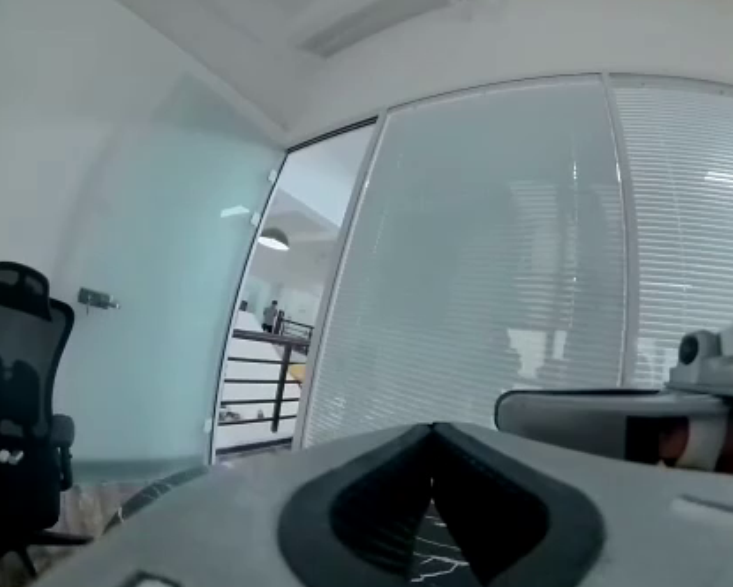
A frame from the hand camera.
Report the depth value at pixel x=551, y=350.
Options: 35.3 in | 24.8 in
24.8 in
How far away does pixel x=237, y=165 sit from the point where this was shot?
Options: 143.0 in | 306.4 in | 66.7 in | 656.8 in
66.7 in
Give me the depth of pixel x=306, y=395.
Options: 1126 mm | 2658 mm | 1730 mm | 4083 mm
1126 mm
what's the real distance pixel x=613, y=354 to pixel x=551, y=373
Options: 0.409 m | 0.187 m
0.187 m
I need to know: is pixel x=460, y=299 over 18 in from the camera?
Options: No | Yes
Yes
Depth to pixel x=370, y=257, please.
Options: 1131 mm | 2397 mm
1131 mm
